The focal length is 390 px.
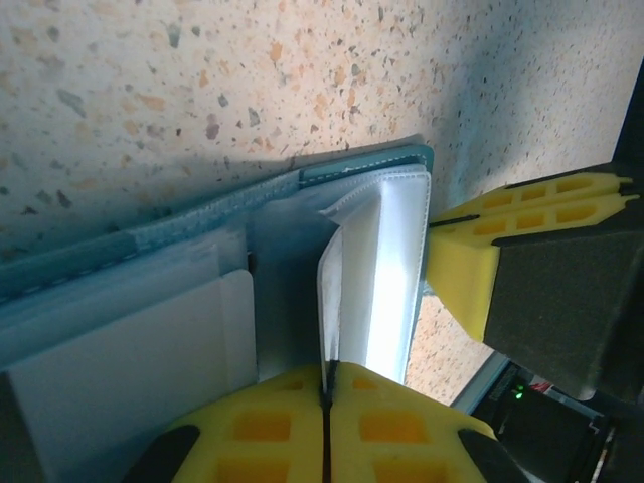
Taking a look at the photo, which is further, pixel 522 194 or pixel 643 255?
pixel 522 194

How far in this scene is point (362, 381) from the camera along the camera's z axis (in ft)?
0.257

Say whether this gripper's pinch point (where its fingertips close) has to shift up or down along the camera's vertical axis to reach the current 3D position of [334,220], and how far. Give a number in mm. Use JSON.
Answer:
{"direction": "up", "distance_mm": 39}

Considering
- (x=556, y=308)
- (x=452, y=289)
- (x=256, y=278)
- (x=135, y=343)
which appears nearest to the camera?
(x=135, y=343)

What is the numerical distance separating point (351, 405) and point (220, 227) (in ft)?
0.138

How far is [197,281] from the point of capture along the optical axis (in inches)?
2.76

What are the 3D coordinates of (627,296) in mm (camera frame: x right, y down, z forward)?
(79, 14, 100)

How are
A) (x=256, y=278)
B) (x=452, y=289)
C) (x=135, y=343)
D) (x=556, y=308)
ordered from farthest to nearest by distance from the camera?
(x=452, y=289) > (x=556, y=308) > (x=256, y=278) > (x=135, y=343)

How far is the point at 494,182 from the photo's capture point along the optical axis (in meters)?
0.190

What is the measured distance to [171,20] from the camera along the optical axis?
0.063 metres

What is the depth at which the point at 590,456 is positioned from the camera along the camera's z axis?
0.916ft

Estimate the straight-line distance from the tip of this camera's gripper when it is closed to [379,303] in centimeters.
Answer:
4.5

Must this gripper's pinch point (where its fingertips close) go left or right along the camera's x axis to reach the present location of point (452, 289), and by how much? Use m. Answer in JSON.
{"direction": "right", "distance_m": 0.043}

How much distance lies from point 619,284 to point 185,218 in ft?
0.348

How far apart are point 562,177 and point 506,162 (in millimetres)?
58

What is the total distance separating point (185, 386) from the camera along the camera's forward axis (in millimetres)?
69

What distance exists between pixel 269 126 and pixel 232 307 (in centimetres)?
3.9

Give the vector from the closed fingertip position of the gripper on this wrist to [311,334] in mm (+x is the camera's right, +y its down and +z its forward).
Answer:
(-4, -11, 5)

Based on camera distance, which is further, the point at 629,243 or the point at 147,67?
the point at 629,243

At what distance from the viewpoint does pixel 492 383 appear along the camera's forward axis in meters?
0.323

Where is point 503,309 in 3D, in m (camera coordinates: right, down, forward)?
(0.055, 0.021, 0.118)

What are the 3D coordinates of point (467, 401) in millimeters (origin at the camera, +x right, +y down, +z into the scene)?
(106, 117, 282)

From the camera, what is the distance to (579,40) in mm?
219

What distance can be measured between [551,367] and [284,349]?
0.274 feet

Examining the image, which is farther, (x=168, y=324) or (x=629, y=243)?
(x=629, y=243)

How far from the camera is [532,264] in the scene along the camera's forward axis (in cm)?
10.8

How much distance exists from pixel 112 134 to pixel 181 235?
22mm
